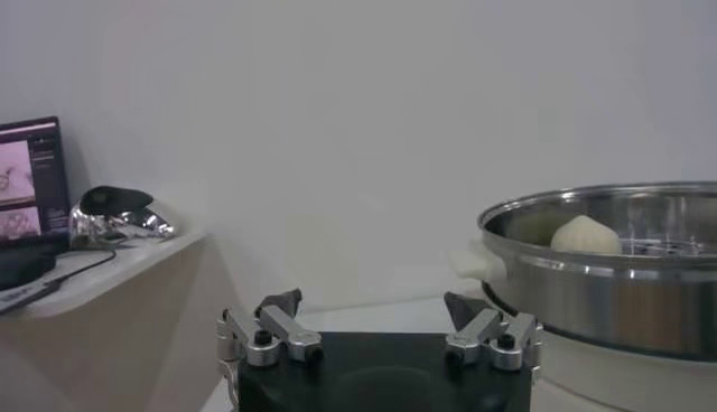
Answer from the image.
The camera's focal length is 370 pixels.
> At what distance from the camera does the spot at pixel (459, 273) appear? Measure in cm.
About 34.1 cm
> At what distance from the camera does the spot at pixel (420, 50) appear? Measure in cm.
About 64.6 cm
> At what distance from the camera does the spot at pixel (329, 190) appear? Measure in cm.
About 68.3 cm
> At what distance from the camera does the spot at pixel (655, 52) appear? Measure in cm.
About 62.6 cm
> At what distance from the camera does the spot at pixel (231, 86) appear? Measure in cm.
About 66.4 cm
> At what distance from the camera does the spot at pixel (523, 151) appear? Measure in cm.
About 66.3 cm
